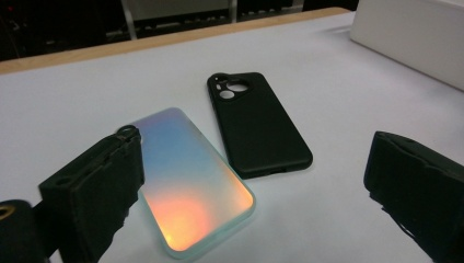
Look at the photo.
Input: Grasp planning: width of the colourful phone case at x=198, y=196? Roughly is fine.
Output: 73 mm
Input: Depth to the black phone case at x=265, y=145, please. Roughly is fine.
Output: 226 mm
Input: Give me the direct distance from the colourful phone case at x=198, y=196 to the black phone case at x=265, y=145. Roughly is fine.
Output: 78 mm
